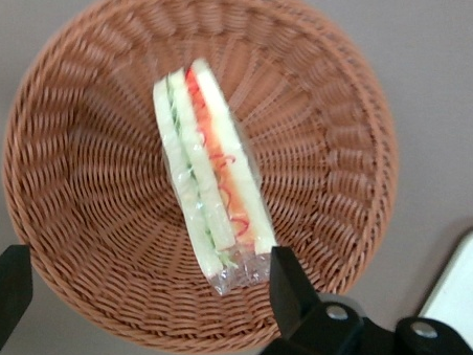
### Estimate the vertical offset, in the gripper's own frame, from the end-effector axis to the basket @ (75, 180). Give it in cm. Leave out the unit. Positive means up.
-2.8

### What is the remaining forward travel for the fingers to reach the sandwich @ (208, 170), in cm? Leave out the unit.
9.4

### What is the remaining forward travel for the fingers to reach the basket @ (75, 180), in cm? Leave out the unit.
18.5

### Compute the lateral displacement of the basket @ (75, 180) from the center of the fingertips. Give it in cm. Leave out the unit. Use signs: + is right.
-8.0

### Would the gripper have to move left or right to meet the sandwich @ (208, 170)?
right

